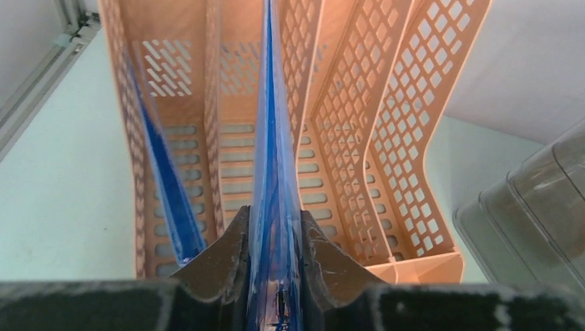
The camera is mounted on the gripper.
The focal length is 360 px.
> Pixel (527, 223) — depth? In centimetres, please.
40.9 centimetres
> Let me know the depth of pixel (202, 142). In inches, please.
18.9 inches
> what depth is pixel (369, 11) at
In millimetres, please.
369 millimetres
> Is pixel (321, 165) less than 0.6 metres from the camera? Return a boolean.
true
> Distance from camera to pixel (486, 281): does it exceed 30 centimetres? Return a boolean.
true
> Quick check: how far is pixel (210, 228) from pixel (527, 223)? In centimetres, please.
36.4 centimetres
